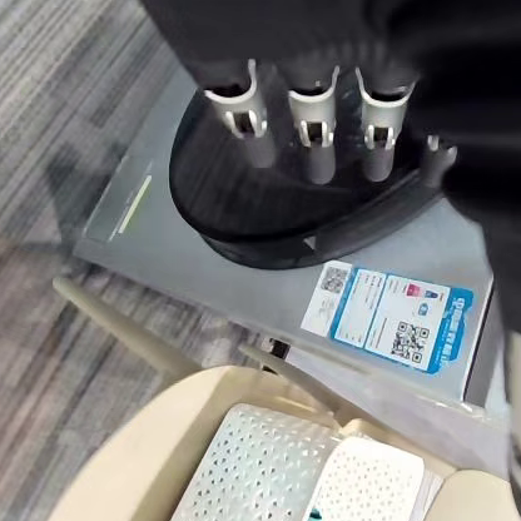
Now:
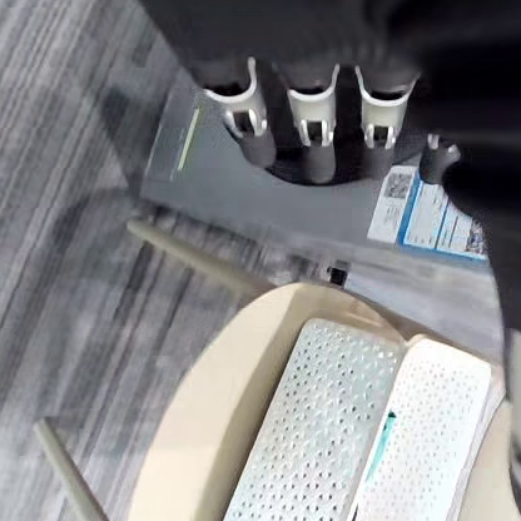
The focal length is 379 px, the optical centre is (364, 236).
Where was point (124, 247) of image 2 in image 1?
[45, 306]
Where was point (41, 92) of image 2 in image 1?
out of view
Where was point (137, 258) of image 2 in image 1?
[57, 319]
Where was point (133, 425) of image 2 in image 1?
[20, 512]
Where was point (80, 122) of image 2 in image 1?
[21, 173]
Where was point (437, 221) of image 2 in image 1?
[367, 320]
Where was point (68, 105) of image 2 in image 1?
[11, 157]
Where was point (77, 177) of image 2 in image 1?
[5, 229]
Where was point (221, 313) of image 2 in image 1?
[144, 383]
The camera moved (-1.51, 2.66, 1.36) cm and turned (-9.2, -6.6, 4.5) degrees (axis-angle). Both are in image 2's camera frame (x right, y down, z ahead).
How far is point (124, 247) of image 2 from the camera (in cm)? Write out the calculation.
Same point in image 1: (45, 306)
Lens distortion: small
With the camera's turn undone = (45, 306) rotated by (9.2, 6.6, -4.5) degrees = (122, 262)
Parallax in y = 262 - 247 = 15 px
Pixels from centre = 262 - 236 = 26 px
Depth = (focal length * move down - pixels from centre * move ahead) / parallax = (379 * 2.66 - 26 * 1.36) / 15 = (1008.14 - 35.36) / 15 = 972.78 / 15 = 64.9 cm
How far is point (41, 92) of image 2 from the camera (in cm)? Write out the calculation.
Same point in image 1: out of view, so can't triangulate
Depth by eye ~ 53.8 cm
